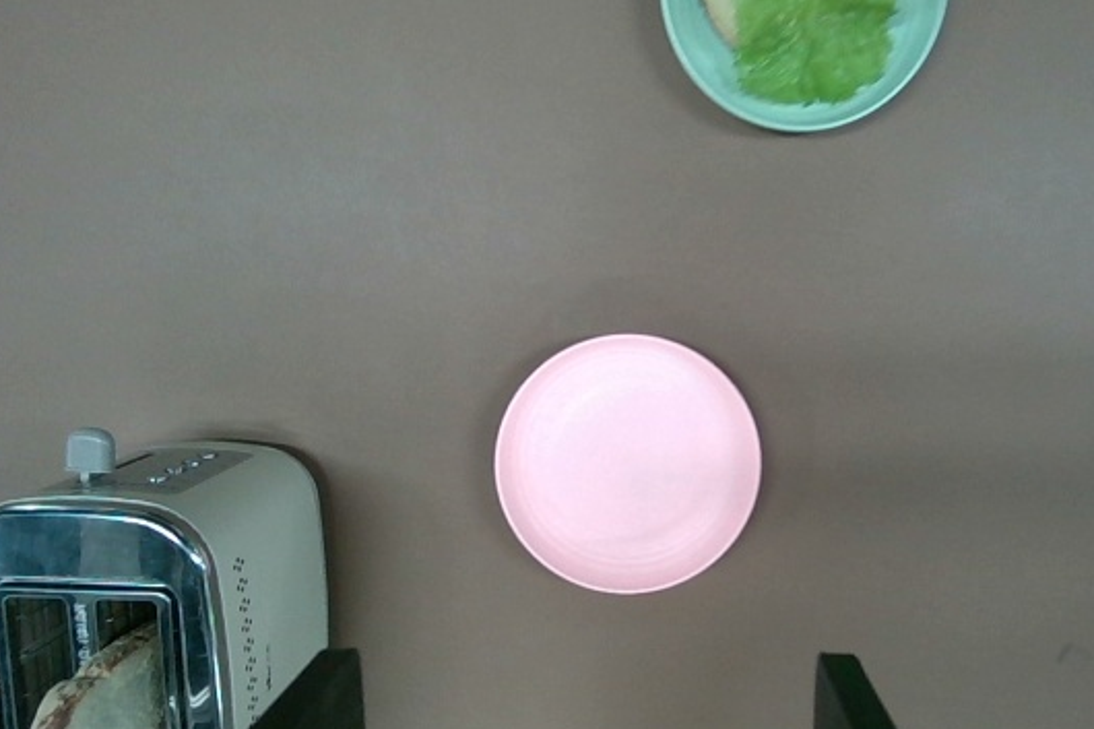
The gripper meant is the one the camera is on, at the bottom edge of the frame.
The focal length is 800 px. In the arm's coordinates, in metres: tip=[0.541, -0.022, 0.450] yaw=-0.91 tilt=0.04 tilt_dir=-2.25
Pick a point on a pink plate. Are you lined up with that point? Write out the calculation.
Pink plate: at (628, 442)
Going straight down, the gripper lands at: (619, 409)
Gap right in the image: about 0.005 m
Gap up in the image: about -0.026 m
Image right, in the arm's axes = (cos(yaw), sin(yaw)) = (cos(-0.91), sin(-0.91)) = (0.614, -0.790)
Image up, in the arm's axes = (-sin(yaw), cos(yaw)) = (0.790, 0.614)
Move = gap right * image right + gap up * image up = 0.005 * (0.614, -0.790) + (-0.026) * (0.790, 0.614) = (-0.017, -0.020) m
Target = tip + move = (0.541, -0.022) + (-0.017, -0.020) = (0.524, -0.042) m
Length of the move = sqrt((-0.017)^2 + (-0.020)^2) = 0.026 m
Lined up (within 0.02 m)? 0.026 >= 0.02, so no
